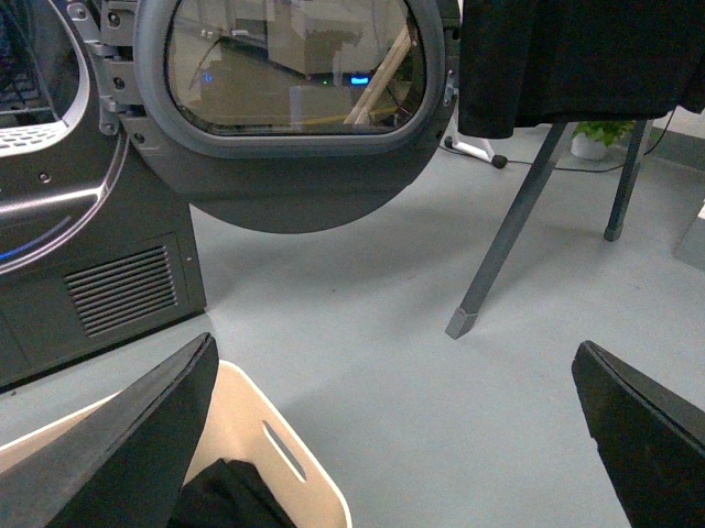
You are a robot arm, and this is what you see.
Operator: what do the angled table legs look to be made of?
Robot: grey metal
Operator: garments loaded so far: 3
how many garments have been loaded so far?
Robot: 3 garments
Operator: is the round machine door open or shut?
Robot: open
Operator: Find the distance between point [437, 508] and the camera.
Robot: 598 millimeters, roughly.
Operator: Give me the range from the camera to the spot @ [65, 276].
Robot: Looks like 709 millimeters.
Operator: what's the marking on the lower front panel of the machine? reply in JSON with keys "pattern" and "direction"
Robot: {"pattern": "vent slats", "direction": "roughly horizontal"}
